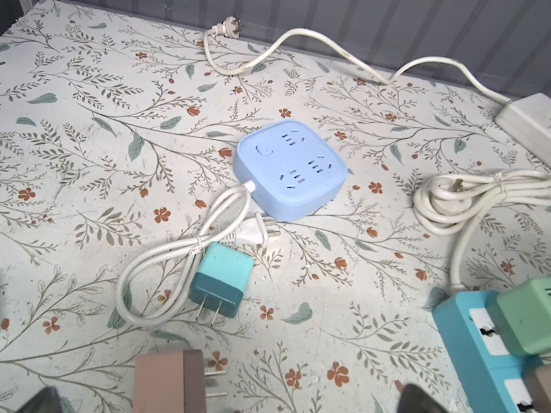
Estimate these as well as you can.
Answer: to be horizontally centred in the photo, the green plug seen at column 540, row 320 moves left.
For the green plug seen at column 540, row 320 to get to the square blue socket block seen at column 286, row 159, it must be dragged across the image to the left.
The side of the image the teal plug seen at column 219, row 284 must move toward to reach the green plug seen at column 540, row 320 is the right.
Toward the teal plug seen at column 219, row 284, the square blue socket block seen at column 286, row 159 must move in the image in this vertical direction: down.
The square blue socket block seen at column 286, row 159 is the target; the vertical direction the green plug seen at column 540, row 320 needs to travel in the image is up.
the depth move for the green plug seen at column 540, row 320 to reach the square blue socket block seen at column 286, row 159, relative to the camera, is farther
